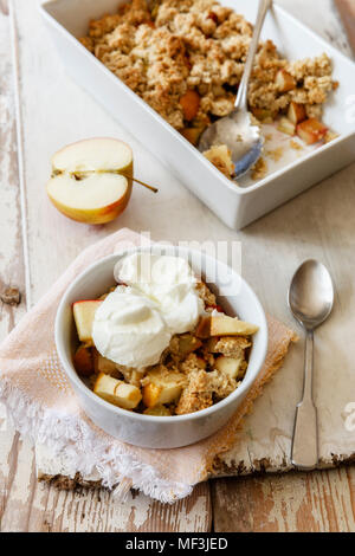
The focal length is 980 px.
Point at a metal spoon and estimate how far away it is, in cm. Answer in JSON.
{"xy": [310, 318], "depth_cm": 60.5}
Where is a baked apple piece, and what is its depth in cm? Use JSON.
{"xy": [224, 327], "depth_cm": 53.6}
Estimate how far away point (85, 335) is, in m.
0.54
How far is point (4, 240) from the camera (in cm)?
66.9
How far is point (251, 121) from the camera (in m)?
0.70
